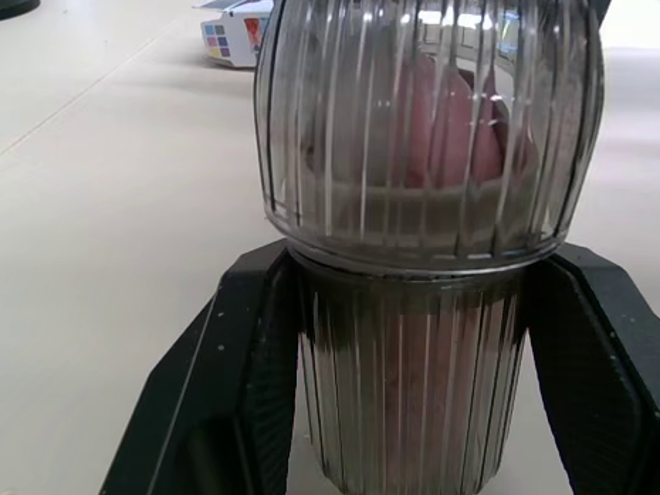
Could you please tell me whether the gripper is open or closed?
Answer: Closed around an object
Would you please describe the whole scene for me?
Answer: A gripper with two dark fingers is holding a clear, ribbed, cup-like object above a pale surface. Something pinkish can be seen through its clear sides. In the background near the top is a small white box with coloured squares printed on it.
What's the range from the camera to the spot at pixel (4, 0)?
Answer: approximately 51.0 centimetres
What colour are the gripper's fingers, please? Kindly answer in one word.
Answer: Black
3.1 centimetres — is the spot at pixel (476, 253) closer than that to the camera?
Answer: nope
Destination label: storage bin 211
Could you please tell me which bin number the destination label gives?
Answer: The destination label gives storage bin 211.
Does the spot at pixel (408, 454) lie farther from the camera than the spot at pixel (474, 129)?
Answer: yep
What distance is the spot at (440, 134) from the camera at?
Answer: approximately 6.7 centimetres
